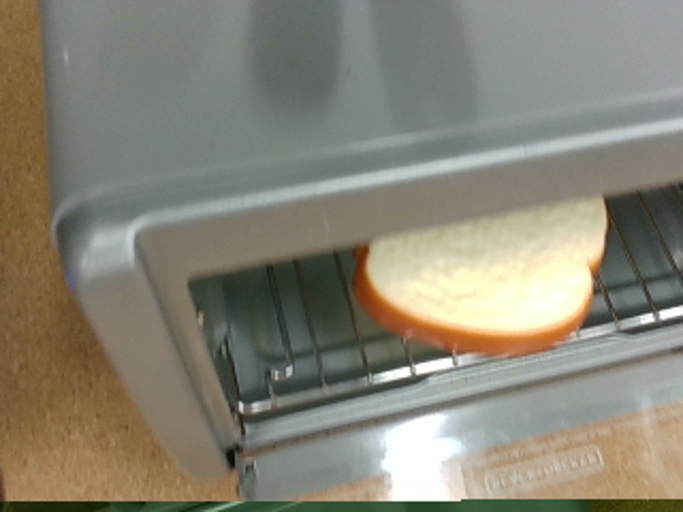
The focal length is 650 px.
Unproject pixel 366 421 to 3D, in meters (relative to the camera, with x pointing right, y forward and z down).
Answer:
(0.006, 0.308, 0.079)

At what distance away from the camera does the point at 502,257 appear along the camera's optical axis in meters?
0.262

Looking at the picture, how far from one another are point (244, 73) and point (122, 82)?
32mm

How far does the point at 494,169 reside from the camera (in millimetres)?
178

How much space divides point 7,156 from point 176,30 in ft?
1.068

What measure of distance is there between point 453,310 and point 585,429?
0.413ft

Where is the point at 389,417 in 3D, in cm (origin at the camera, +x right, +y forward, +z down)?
(1.8, 31.3, 7.8)

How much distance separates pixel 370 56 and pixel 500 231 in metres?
0.109

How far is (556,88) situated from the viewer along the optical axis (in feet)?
0.604

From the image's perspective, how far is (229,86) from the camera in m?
0.178

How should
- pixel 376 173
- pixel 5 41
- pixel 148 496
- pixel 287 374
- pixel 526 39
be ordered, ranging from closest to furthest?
pixel 376 173 < pixel 526 39 < pixel 287 374 < pixel 148 496 < pixel 5 41

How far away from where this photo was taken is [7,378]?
383 mm

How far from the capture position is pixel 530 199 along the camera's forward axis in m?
0.191

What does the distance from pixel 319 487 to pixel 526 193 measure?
18.2 cm

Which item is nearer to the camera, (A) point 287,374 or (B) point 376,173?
(B) point 376,173

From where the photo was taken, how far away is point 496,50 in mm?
189

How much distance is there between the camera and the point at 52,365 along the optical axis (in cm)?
38.9

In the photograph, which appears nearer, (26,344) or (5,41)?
(26,344)

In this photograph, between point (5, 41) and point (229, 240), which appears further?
point (5, 41)

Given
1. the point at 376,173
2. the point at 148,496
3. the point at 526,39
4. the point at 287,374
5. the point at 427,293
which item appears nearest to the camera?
the point at 376,173

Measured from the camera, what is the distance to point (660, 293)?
35.2 cm

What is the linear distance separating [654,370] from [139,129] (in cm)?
28.3

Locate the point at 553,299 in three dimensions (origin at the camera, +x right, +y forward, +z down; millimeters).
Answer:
(78, 255, 18)
